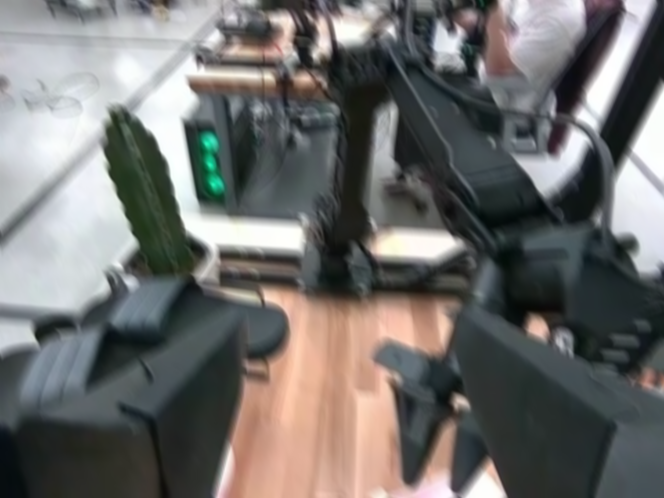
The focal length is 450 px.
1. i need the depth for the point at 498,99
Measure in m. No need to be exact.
2.0m.
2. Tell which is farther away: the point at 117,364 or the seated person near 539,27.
The seated person near 539,27.
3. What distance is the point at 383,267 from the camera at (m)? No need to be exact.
0.8m.
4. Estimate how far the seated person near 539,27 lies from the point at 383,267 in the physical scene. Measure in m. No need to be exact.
1.4m.
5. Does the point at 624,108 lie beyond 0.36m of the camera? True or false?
True.
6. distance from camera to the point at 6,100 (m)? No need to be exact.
3.5m.
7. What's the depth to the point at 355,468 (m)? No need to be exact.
0.6m.
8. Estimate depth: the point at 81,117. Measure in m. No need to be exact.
3.3m.
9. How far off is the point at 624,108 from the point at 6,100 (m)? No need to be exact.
4.3m.
